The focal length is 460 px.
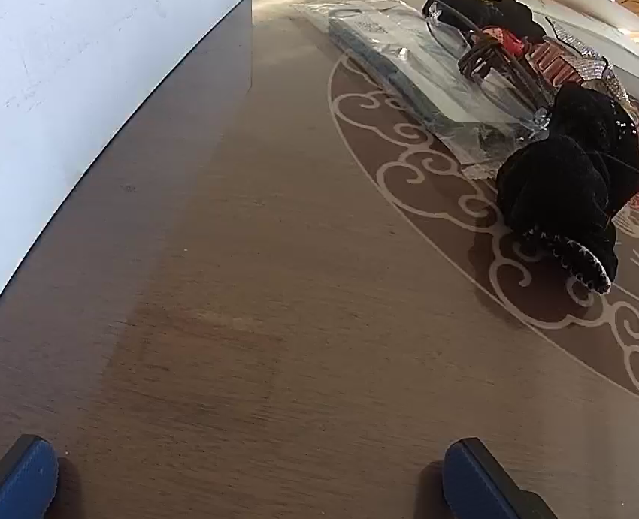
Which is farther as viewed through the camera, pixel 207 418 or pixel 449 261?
pixel 449 261

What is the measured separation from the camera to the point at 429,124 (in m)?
0.213

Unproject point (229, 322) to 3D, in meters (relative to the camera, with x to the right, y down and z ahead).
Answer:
(-0.027, 0.019, 0.135)

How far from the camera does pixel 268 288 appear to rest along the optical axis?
0.477ft

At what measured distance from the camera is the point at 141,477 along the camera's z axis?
0.101m

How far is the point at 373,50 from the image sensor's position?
9.93 inches

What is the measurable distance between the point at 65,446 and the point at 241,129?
15.1cm

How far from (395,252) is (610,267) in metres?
0.086

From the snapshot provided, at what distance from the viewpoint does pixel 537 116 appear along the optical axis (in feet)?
0.680

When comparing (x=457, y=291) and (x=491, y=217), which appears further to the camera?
(x=491, y=217)

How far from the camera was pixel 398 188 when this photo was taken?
7.32 inches

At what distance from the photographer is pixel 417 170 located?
197mm

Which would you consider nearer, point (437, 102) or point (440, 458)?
point (440, 458)

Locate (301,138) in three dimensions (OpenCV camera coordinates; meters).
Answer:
(-0.007, -0.054, 0.201)

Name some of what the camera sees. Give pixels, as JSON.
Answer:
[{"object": "clear plastic packet", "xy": [407, 66]}]

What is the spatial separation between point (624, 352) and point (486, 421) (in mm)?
74

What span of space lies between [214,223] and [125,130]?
78mm

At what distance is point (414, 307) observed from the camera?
14.8 centimetres
